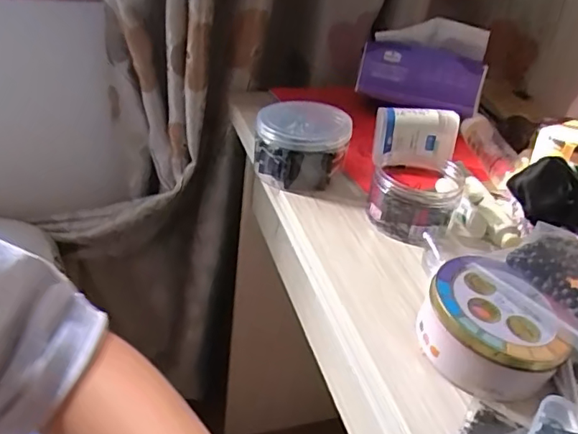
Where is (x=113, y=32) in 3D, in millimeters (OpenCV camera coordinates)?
(-254, -266, 767)

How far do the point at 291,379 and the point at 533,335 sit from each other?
58.6cm

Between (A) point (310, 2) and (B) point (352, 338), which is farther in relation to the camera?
(A) point (310, 2)

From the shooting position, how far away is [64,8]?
80.5cm

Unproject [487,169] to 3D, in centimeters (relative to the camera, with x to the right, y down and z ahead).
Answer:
(22.0, -5.2, 59.4)

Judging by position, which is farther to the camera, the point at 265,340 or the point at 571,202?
the point at 265,340

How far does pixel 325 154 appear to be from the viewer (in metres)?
0.52

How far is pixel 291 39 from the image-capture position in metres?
0.96

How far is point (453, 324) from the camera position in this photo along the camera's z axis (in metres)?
0.34

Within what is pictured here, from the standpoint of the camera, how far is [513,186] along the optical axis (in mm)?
503

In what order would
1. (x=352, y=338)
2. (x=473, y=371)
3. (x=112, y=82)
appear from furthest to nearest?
(x=112, y=82)
(x=352, y=338)
(x=473, y=371)

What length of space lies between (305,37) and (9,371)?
2.569ft

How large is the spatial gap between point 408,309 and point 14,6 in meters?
0.79

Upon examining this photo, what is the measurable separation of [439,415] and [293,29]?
0.76 meters

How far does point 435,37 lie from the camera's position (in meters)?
0.67

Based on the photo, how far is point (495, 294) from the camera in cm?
36.6

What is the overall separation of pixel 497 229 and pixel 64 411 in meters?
0.40

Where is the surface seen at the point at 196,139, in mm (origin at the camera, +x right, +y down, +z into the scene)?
(-127, -106, 728)

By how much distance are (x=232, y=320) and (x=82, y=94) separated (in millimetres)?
447

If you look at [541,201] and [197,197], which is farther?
[197,197]

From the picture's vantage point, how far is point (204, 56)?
0.69m

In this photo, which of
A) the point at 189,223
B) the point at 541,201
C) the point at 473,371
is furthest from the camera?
the point at 189,223

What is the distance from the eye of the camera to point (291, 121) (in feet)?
1.85
